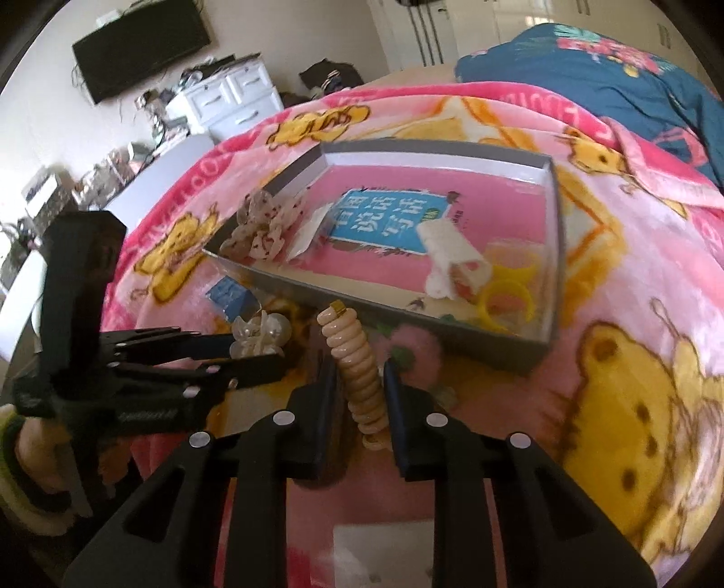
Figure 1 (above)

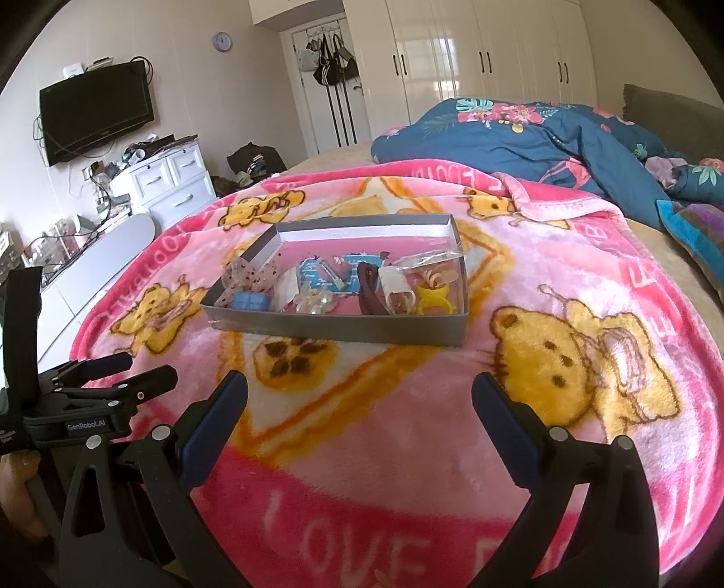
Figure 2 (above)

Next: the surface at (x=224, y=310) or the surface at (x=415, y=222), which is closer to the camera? surface at (x=224, y=310)
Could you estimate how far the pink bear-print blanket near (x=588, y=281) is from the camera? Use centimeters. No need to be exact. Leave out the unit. 27
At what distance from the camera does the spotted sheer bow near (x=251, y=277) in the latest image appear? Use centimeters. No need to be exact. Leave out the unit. 36
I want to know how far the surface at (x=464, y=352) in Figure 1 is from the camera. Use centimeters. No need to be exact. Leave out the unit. 15
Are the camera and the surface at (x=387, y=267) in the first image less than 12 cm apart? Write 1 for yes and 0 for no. 0
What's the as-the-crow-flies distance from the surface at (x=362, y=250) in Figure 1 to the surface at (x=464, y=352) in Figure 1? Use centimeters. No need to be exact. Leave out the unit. 13
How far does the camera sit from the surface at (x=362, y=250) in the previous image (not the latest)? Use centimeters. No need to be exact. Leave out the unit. 24
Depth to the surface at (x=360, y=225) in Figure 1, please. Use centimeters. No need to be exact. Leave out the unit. 26
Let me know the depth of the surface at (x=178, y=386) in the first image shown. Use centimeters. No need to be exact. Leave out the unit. 10
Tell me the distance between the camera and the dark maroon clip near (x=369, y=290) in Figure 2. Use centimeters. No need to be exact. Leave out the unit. 30
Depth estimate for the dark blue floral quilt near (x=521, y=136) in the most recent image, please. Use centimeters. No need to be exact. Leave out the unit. 47
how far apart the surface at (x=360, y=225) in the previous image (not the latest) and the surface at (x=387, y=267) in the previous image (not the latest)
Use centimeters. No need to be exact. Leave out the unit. 6
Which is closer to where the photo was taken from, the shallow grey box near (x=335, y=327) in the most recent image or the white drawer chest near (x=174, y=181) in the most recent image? shallow grey box
